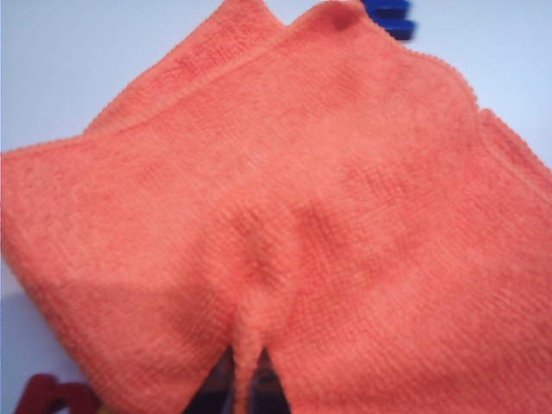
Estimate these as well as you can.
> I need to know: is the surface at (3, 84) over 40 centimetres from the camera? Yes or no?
no
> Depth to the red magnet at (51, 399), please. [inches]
4.3
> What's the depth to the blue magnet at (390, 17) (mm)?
179
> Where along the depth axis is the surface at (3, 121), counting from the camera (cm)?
14.7
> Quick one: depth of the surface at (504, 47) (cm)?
17.6
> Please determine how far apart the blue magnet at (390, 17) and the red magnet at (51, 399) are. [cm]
19.3
